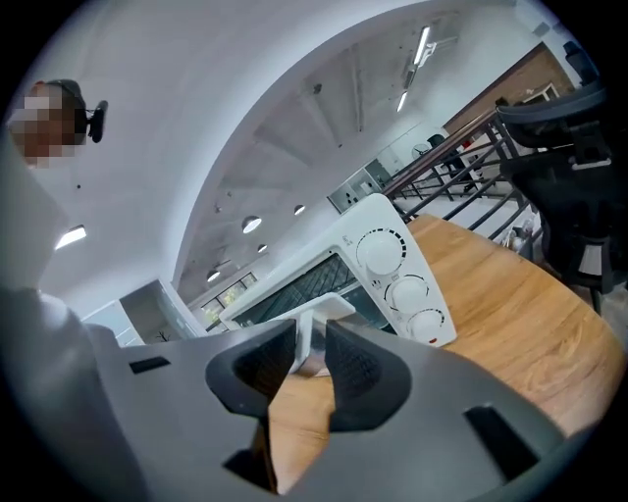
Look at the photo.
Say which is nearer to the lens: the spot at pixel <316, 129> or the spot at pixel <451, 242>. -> The spot at pixel <451, 242> is closer.
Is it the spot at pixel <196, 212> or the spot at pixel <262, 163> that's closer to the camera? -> Pretty sure it's the spot at pixel <196, 212>.
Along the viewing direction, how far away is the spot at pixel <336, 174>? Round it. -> Looks like 5.7 m.
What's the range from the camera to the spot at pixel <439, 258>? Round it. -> It's about 0.4 m away.
